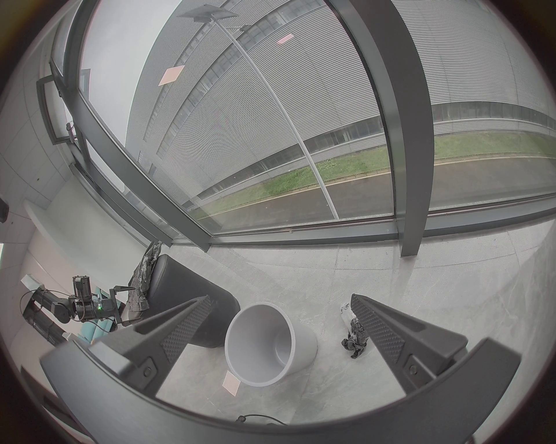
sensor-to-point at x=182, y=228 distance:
1098 millimetres
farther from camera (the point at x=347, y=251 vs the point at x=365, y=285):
the point at x=347, y=251
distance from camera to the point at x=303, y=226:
779 millimetres
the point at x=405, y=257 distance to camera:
449 millimetres
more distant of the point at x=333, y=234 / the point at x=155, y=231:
the point at x=155, y=231
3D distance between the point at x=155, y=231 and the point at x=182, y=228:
1327 millimetres
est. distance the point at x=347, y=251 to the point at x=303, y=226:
264 millimetres
